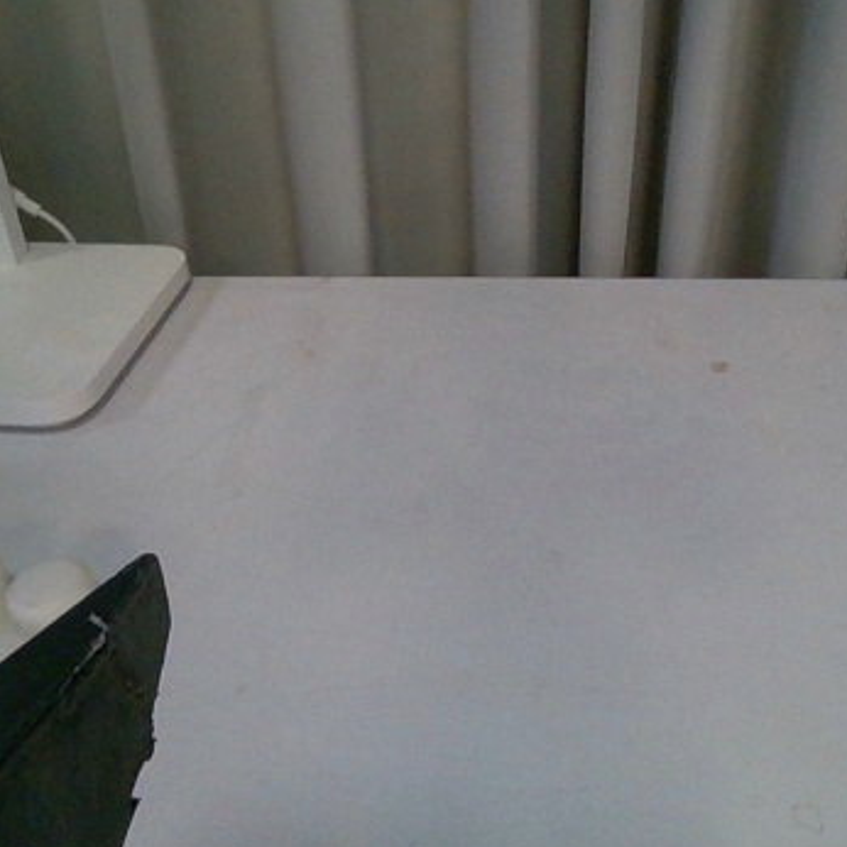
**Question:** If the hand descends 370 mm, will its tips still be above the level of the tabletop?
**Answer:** no

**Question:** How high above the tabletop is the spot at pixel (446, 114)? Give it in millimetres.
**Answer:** roughly 74 mm

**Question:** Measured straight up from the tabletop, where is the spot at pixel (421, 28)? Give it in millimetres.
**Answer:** roughly 124 mm

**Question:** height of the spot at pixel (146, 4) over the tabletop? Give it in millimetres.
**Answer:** roughly 143 mm

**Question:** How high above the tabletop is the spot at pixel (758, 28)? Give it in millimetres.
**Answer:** roughly 124 mm

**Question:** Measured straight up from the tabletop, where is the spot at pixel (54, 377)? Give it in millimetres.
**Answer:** roughly 20 mm

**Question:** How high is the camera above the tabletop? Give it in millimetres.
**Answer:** roughly 246 mm

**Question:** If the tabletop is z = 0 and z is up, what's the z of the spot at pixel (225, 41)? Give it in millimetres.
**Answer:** roughly 120 mm

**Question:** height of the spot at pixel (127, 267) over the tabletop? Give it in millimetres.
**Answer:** roughly 21 mm

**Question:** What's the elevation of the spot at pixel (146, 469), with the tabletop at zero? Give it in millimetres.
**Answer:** roughly 0 mm

